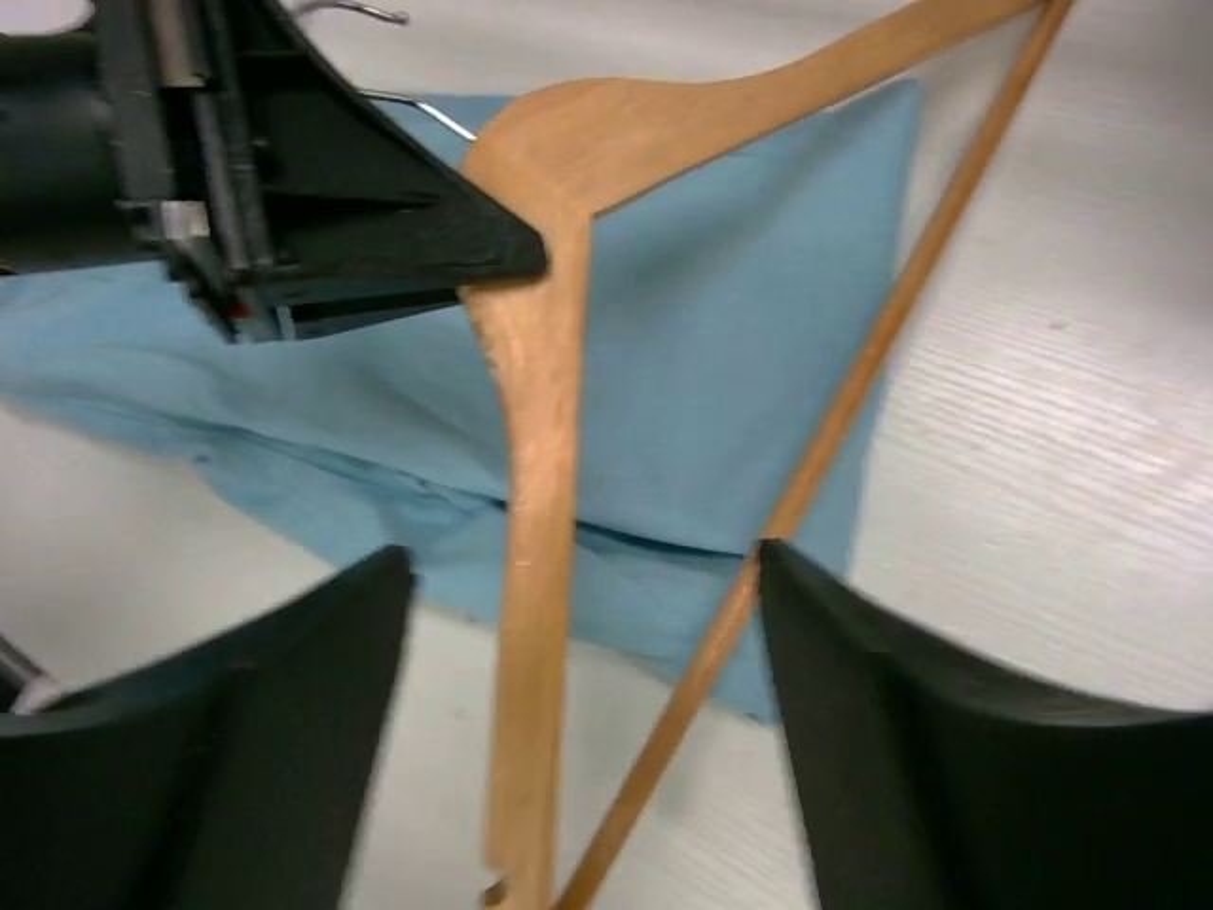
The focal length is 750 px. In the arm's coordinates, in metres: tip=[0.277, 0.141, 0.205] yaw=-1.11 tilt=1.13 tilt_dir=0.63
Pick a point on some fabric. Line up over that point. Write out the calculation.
Fabric: pixel (743, 279)
Where the gripper would land: (729, 592)
Offset right in the picture ≈ 0.010 m
Offset up in the picture ≈ 0.131 m
Picture right, in the arm's axes = (cos(yaw), sin(yaw)) = (cos(-1.11), sin(-1.11)) = (0.445, -0.896)
Picture up, in the arm's axes = (-sin(yaw), cos(yaw)) = (0.896, 0.445)
Move = offset right * picture right + offset up * picture up = 0.010 * (0.445, -0.896) + 0.131 * (0.896, 0.445) = (0.122, 0.049) m
Target = tip + move = (0.277, 0.141) + (0.122, 0.049) = (0.399, 0.190) m
Distance to move = sqrt(0.122^2 + 0.049^2) = 0.131 m
Lined up before moving (within 0.02 m)? 0.131 >= 0.02, so no
